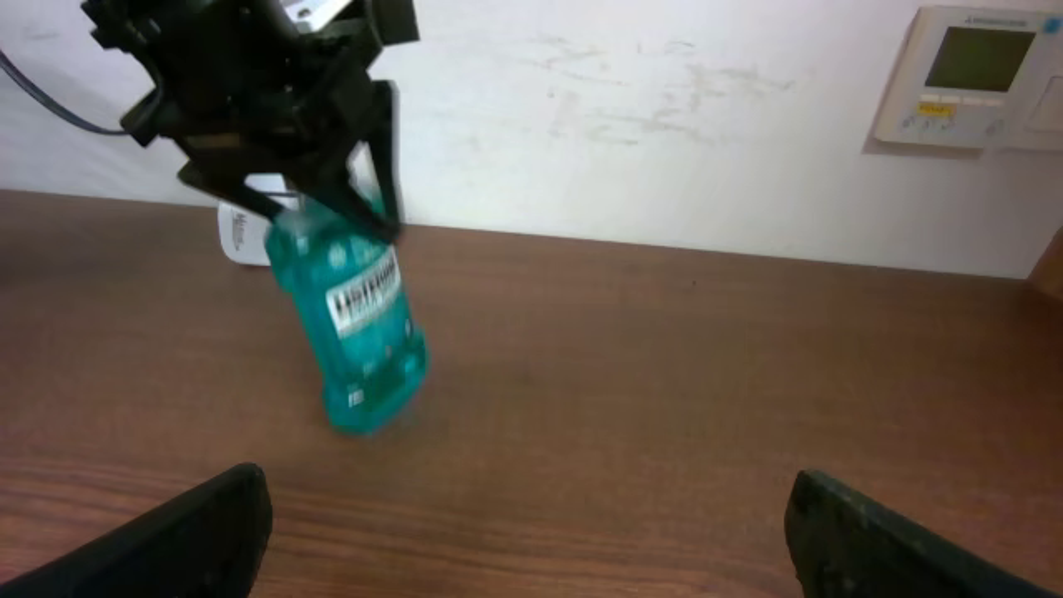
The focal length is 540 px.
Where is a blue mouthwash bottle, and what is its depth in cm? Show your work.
Location: (334, 266)
Endpoints: (305, 328), (403, 291)
Apparent span = √((403 − 305)² + (328 − 291)²) = 105 px
True span ≈ 5.5 cm
Depth = focal length × true span / apparent span = 540 × 5.5 / 105 = 28.3 cm
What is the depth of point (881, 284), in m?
0.597
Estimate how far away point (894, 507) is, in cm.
31.9
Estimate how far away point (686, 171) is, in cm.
59.8
